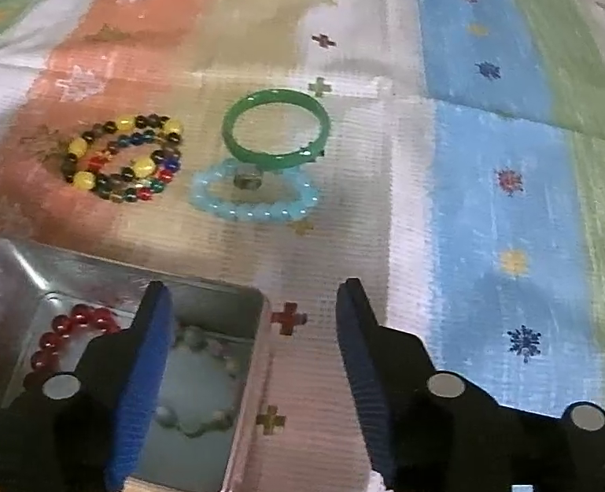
Distance of the surface at x=440, y=465 relative to the surface at x=371, y=294 (metres)? Number only.
0.199

Give the range difference of the surface at x=246, y=60 relative to the surface at x=371, y=294. Measure in metres. Number only.
0.086

What's the depth to the surface at x=440, y=465 (metres)? Number only.
0.071

How far is the surface at x=246, y=60 from the surface at x=173, y=0 (metres)? Number only.
0.118

